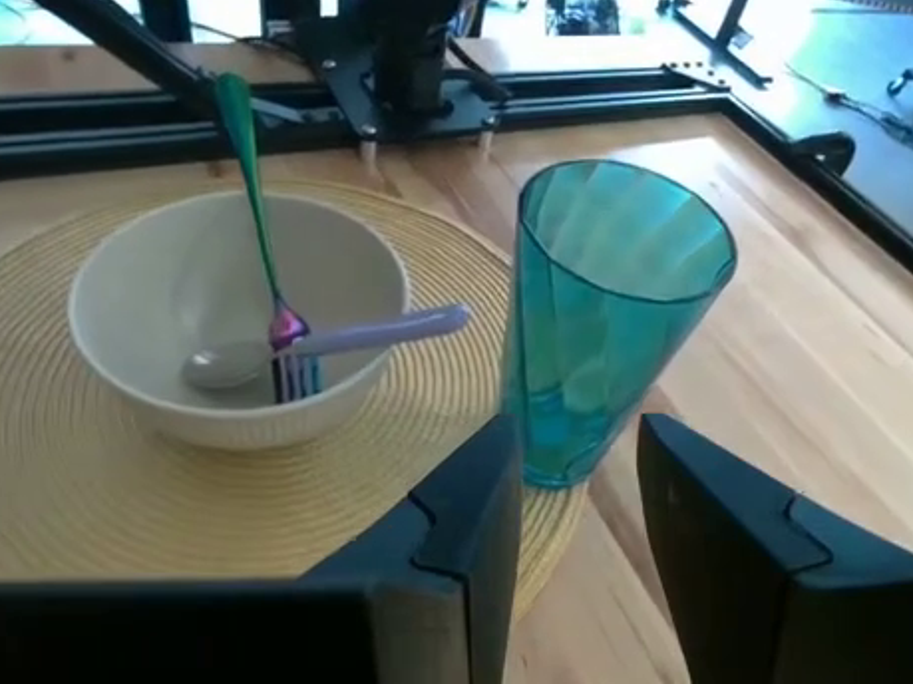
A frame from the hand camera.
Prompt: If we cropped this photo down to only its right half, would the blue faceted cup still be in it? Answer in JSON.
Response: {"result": "yes"}

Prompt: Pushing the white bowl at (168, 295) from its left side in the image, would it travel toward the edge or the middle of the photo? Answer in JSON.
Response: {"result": "the middle"}

